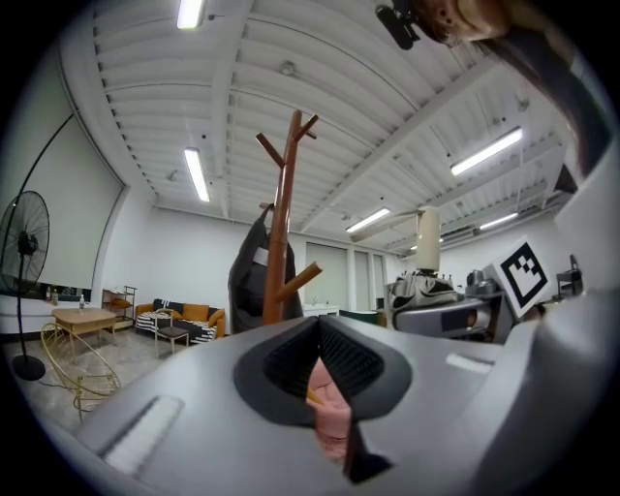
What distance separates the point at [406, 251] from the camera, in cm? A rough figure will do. roughly 485 cm
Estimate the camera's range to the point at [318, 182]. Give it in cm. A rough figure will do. roughly 227 cm
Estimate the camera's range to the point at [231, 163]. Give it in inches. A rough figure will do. roughly 72 in
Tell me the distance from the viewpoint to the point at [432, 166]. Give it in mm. roughly 1684 mm
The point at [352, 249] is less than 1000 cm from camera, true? yes
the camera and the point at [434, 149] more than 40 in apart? yes
